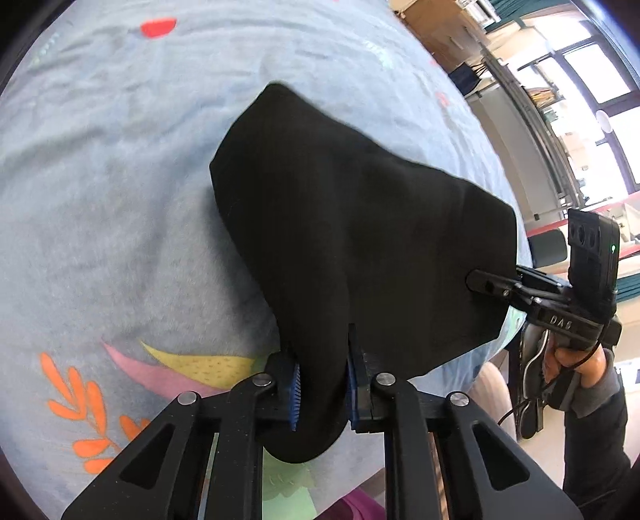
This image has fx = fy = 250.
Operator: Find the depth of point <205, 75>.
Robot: 15.2 centimeters
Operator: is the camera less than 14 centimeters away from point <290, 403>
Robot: Yes
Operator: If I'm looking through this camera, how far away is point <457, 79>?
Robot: 117.6 centimeters
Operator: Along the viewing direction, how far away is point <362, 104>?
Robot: 24.4 centimeters
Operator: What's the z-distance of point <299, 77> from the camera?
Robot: 20.4 centimeters
